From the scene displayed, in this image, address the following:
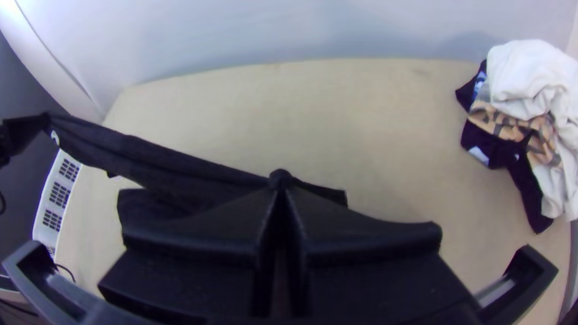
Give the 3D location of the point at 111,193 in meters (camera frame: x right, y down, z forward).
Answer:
(-0.384, 0.085, 0.380)

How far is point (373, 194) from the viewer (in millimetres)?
276

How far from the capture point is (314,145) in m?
0.328

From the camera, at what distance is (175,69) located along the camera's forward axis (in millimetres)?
540

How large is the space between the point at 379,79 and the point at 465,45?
265mm

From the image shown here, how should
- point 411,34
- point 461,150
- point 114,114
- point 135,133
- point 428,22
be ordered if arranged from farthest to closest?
1. point 114,114
2. point 135,133
3. point 411,34
4. point 428,22
5. point 461,150

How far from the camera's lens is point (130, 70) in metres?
0.552

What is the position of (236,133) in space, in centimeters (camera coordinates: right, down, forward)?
(-8.9, -4.8, 37.2)

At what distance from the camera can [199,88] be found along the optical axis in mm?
455

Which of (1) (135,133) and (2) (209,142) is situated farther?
(1) (135,133)

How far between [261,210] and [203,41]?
524mm

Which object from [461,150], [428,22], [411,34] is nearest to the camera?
[461,150]

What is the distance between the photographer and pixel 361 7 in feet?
1.103

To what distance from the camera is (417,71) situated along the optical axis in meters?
0.342

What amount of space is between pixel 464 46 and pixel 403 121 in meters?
0.295

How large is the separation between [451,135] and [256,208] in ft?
1.093

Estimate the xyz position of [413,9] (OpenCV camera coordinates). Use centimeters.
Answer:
(24.6, -28.3, 31.1)

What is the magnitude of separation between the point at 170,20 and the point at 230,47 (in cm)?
16.9

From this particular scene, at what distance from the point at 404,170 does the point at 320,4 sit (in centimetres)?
32.9

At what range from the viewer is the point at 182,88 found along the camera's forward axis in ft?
1.562

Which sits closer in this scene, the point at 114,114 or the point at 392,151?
the point at 392,151

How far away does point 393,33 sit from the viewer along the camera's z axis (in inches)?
14.61

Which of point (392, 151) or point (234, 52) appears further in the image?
point (234, 52)
